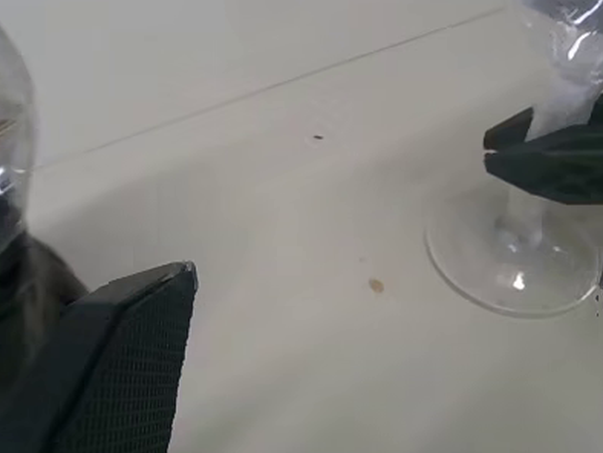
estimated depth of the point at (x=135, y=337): 7.9 centimetres
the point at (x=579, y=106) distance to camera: 16.9 centimetres
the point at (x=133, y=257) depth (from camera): 22.0 centimetres
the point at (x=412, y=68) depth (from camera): 32.4 centimetres
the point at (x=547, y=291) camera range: 21.7 centimetres
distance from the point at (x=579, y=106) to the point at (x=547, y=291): 7.7 centimetres
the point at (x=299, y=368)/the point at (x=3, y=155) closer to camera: the point at (x=3, y=155)
